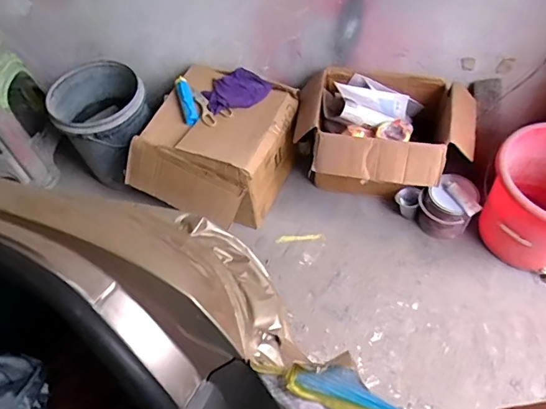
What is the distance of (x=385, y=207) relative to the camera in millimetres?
1698

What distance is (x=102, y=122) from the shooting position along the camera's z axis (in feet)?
4.86

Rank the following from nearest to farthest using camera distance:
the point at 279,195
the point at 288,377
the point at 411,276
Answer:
the point at 288,377 → the point at 411,276 → the point at 279,195

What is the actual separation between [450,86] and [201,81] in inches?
33.13

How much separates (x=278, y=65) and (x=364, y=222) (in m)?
0.65

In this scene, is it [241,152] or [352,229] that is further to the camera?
[352,229]

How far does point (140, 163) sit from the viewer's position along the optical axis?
1530 millimetres

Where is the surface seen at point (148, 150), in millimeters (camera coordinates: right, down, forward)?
(-397, -174, 1481)

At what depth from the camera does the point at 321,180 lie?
5.678 feet

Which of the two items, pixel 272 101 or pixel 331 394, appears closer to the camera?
pixel 331 394

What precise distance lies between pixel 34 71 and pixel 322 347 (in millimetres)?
1473

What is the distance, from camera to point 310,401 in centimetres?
39.1

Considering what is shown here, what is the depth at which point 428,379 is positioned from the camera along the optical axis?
52.89 inches

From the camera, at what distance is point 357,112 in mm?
1509

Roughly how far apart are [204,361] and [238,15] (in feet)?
4.45

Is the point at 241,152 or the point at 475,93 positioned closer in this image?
the point at 241,152

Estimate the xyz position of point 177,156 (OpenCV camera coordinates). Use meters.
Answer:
(-0.301, -0.150, 1.463)

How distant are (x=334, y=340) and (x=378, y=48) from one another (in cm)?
97.4

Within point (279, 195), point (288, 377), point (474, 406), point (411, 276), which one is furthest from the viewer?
point (279, 195)

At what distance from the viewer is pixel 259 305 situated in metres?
0.42

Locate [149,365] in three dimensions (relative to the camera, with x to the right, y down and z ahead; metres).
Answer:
(-0.102, 0.132, 0.381)

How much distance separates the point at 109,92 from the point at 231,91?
48.5cm

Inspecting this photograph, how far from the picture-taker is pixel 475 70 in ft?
5.28
